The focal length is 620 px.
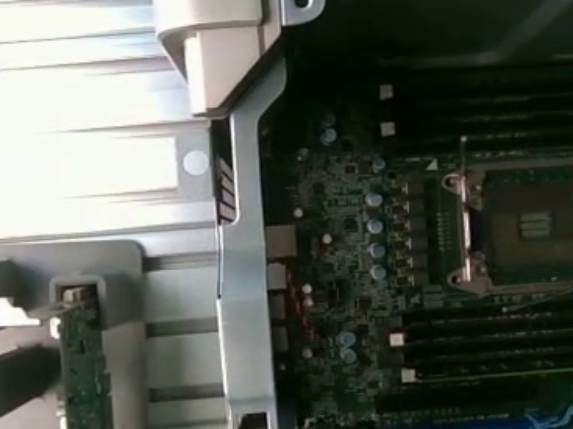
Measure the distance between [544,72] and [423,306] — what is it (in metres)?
0.150

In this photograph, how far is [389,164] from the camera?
0.352 m

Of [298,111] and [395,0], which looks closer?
[395,0]

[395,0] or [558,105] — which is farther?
[558,105]

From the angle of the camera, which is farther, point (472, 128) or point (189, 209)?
point (189, 209)

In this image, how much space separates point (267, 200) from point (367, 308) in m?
0.084

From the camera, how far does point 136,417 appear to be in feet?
1.192

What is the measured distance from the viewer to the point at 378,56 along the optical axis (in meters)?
0.326

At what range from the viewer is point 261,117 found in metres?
0.222

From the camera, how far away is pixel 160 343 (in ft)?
1.213

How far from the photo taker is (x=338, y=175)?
1.158 feet

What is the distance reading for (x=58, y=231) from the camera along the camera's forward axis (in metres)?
0.376

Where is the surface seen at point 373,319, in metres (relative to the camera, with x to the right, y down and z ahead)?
(0.050, 0.060, 0.348)

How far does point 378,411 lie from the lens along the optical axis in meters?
0.343

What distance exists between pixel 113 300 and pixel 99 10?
0.574 feet

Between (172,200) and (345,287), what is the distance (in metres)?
0.117

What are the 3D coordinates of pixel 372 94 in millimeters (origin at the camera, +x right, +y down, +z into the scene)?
(49, -67, 351)

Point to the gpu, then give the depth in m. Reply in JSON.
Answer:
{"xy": [89, 414], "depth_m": 0.312}
